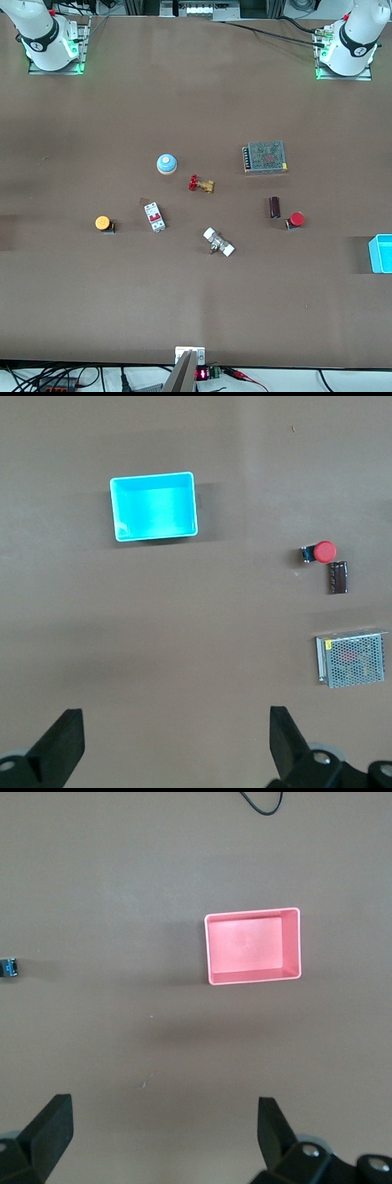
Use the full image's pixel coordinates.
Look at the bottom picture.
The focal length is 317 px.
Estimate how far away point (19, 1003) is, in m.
0.57
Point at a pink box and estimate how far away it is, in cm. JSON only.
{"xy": [252, 948], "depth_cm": 55.3}
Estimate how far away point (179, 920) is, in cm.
54.6
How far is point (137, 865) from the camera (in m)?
0.53
